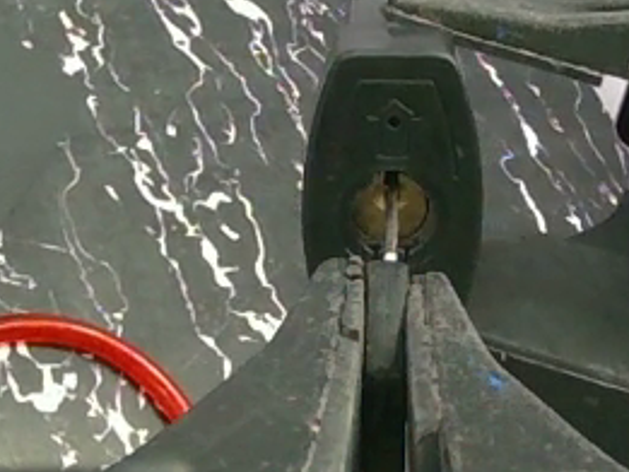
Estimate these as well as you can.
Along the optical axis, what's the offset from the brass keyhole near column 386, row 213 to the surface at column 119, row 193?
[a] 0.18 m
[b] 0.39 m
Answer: [b] 0.39 m
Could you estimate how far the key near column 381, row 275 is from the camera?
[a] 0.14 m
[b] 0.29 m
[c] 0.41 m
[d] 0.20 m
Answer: [a] 0.14 m
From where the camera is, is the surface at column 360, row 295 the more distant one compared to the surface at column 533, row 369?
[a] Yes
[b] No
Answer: [b] No
